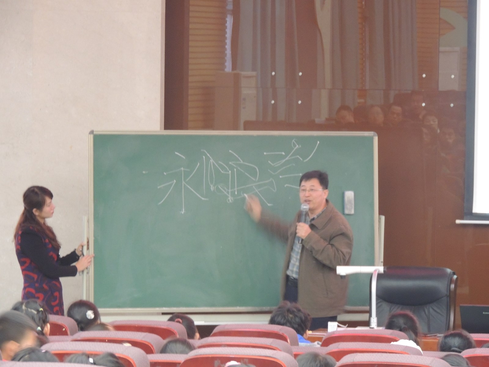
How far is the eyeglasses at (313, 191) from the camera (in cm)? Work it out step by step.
Opposite edges: (299, 190), (323, 190)
True size ≈ 15.7 cm
Apparent size = 323 - 299 = 24 px
Focal length ≈ 3180 px
Distance = focal length * true size / apparent size = 3180 * 15.7 / 24 = 2080.2 cm
